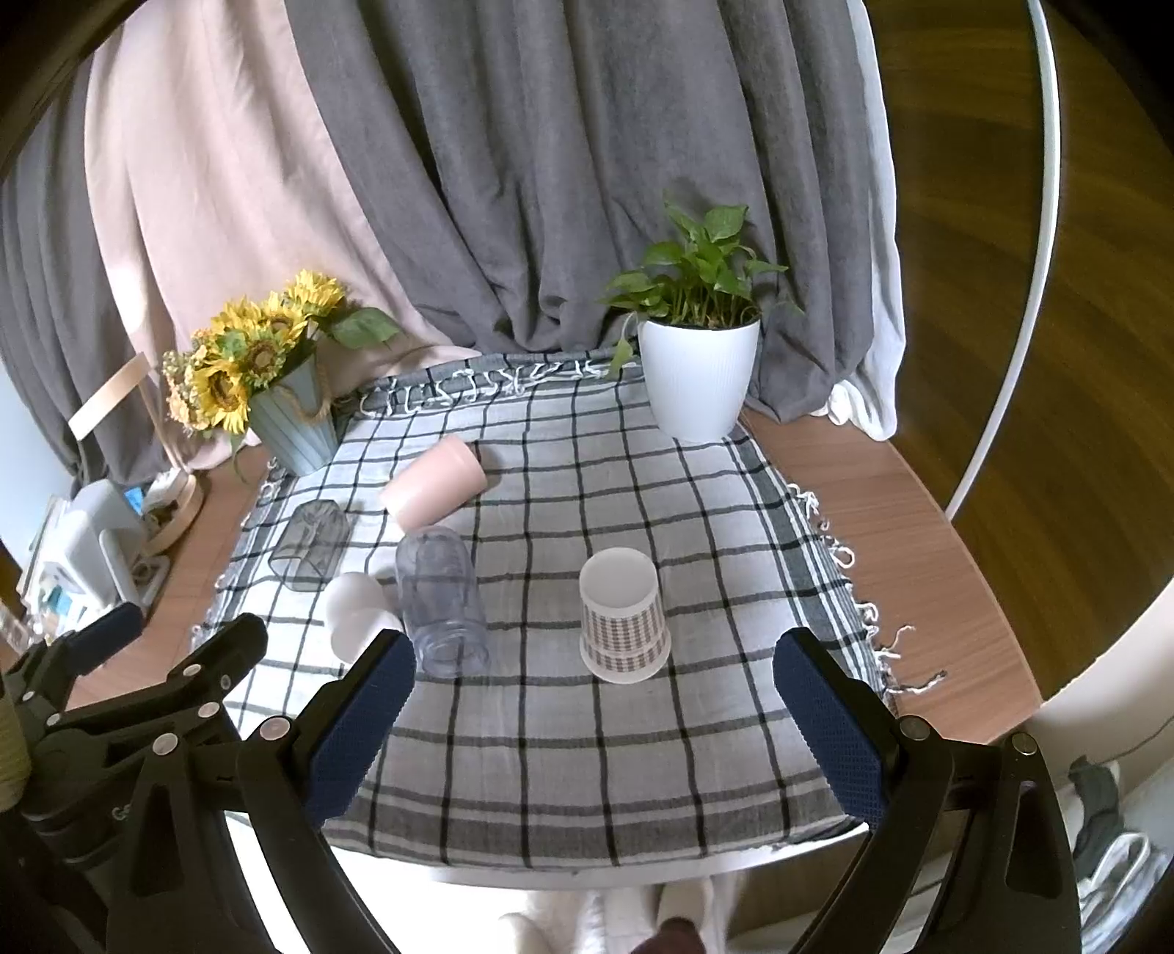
**Give me the width of the checked paper cup, please.**
~2.2 inches

**the depth at the checked paper cup?**
~11.2 inches

